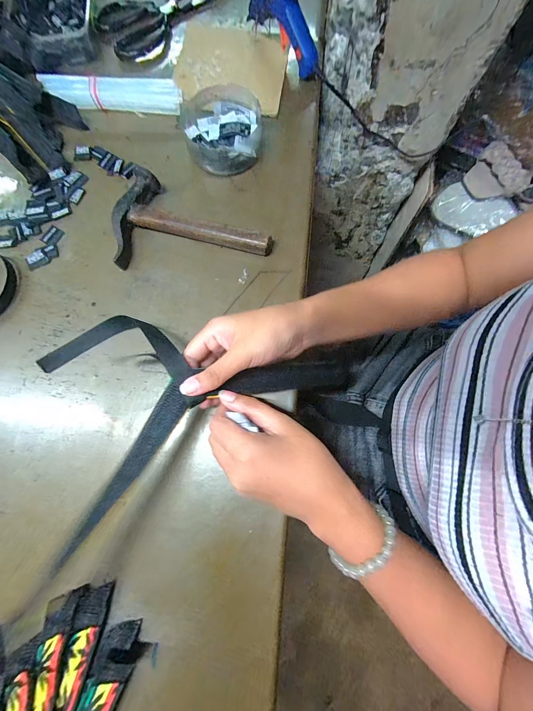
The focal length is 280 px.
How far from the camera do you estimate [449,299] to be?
27.7 centimetres

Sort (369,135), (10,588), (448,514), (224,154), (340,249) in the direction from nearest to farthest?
(448,514) → (10,588) → (224,154) → (369,135) → (340,249)

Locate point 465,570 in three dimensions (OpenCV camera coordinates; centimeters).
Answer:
(13.0, 14.1, 18.4)

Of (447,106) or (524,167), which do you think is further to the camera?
(524,167)

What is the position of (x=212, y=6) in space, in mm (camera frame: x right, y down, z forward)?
(-84, -544, 439)

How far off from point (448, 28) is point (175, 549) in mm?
632

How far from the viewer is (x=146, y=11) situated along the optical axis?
1.439 feet

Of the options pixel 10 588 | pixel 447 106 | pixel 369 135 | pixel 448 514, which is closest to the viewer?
pixel 448 514

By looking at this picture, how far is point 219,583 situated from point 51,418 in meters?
0.233

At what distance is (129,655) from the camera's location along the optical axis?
0.777ft

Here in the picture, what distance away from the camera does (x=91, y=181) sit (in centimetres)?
36.6

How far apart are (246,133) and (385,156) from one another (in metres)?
0.266

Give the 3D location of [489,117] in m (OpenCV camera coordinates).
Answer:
(0.421, -0.449, 0.530)

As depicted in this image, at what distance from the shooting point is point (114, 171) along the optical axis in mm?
370

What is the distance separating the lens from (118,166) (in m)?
0.371

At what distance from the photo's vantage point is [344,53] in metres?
0.406

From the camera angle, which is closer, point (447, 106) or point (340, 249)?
point (447, 106)

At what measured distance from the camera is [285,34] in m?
0.385

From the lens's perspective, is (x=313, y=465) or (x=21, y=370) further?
(x=21, y=370)

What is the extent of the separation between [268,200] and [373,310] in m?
0.200

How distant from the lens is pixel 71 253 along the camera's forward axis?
0.342 meters

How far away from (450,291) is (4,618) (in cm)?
50.0

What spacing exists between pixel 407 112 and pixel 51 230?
519 millimetres
